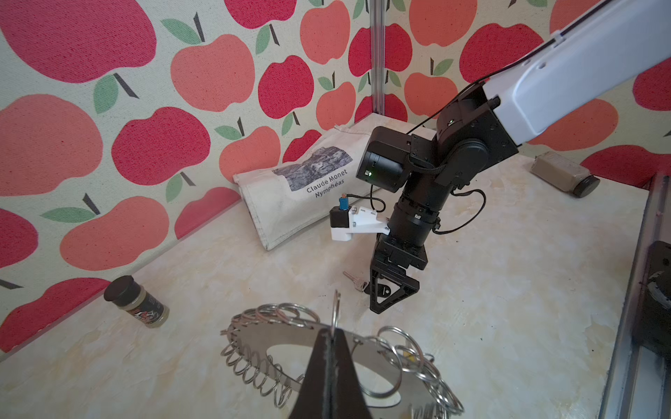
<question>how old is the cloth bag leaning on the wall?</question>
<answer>Can't tell its age from the photo.</answer>
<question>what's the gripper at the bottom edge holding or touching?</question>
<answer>a coiled metal wire ring</answer>
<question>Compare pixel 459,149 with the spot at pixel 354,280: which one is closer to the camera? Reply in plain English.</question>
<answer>Pixel 459,149 is the nearer one.</answer>
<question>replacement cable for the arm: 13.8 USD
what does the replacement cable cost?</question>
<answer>The replacement cable costs 13.8 USD.</answer>
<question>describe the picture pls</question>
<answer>A wrist-camera view of a pale tabletop against fruit-patterned wallpaper, with a black and white robot arm, a printed cloth bag, a couple of small containers, and a coiled wire ring at the bottom.</answer>
